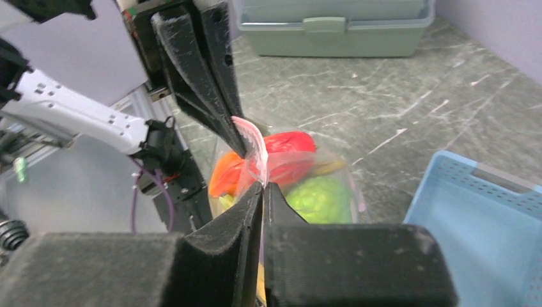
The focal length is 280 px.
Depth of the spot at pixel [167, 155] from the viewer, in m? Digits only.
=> 0.575
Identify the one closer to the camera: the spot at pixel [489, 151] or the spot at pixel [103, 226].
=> spot at pixel [489, 151]
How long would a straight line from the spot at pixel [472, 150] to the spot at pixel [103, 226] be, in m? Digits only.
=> 0.816
